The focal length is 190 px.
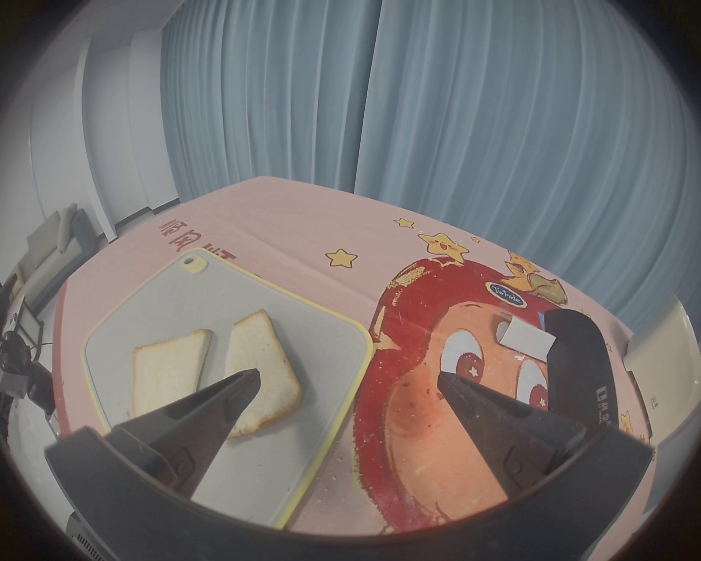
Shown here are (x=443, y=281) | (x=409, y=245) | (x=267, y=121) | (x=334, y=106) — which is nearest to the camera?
(x=443, y=281)

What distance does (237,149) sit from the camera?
110.9 cm

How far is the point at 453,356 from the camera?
0.141 meters

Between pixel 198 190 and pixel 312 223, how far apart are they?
2.476m

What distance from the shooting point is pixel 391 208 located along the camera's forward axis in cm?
36.5

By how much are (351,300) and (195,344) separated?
0.439 feet

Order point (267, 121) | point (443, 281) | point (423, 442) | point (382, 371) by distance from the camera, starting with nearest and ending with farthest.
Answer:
point (423, 442), point (382, 371), point (443, 281), point (267, 121)

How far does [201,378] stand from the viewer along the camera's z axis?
10.1 cm

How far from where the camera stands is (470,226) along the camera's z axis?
733mm

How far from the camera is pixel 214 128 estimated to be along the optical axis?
1072 millimetres

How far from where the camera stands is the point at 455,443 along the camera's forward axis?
91mm

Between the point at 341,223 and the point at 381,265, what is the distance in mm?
110

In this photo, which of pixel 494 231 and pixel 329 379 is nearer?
pixel 329 379

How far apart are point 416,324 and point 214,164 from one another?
6.761 ft

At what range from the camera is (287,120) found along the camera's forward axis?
82.0 centimetres

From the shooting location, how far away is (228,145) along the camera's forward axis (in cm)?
112.6

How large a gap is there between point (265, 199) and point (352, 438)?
40.1cm

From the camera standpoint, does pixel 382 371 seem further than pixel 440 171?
No

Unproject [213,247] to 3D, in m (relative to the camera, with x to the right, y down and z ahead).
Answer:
(-0.182, -0.045, 0.217)

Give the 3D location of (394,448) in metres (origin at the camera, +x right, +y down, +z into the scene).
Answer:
(0.026, 0.102, 0.091)

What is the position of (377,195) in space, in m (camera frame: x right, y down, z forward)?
(0.130, -0.413, 0.869)

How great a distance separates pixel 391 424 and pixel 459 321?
116 millimetres
